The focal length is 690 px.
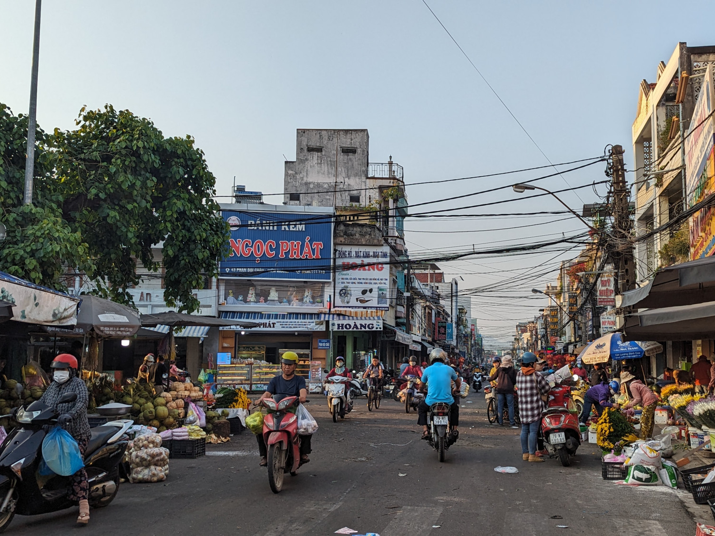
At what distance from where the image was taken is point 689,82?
22.4 m

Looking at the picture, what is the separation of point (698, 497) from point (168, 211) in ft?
40.6

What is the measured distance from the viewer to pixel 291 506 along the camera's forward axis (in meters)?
7.39

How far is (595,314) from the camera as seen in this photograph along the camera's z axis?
30411 mm

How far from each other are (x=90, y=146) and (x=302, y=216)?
25.6 metres

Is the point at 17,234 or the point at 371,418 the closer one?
the point at 17,234

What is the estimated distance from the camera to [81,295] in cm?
1385

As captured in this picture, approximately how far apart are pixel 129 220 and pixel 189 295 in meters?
2.86

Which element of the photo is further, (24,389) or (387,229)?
(387,229)

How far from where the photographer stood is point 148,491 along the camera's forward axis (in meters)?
8.57

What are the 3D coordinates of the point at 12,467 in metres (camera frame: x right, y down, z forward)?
(-3.06, 1.77, 6.29)

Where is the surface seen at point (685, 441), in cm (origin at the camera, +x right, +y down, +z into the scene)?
(522, 276, 1074)

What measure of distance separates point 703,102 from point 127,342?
16.6 m

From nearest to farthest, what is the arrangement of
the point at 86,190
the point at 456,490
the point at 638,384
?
the point at 456,490 < the point at 638,384 < the point at 86,190

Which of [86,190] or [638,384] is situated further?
[86,190]

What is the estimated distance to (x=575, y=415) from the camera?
10.6 m

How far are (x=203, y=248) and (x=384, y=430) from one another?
6.15 m

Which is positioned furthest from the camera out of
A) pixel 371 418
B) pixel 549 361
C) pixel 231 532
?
pixel 549 361

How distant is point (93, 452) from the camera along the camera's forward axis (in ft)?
23.5

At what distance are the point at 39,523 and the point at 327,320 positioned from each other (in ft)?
109

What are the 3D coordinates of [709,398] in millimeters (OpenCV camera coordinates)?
(4748, 1765, 9102)

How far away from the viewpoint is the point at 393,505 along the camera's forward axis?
7330 mm

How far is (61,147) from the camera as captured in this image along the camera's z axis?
1484cm
